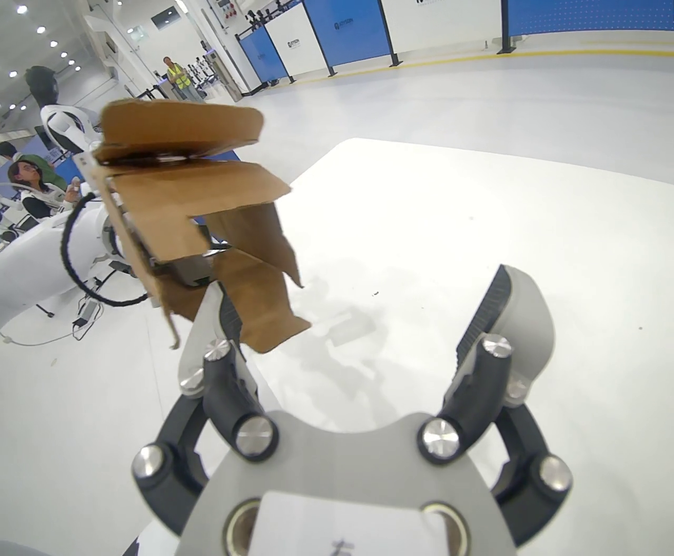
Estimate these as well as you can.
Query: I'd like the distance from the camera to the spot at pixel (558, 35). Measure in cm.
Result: 228 cm.
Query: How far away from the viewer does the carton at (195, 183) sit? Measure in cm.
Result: 13 cm.
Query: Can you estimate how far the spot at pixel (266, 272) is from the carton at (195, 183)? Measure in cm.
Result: 9 cm.
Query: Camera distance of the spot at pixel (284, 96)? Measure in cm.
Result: 450 cm.
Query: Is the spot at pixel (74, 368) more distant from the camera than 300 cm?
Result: Nope.
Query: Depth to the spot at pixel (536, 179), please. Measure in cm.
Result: 43 cm.
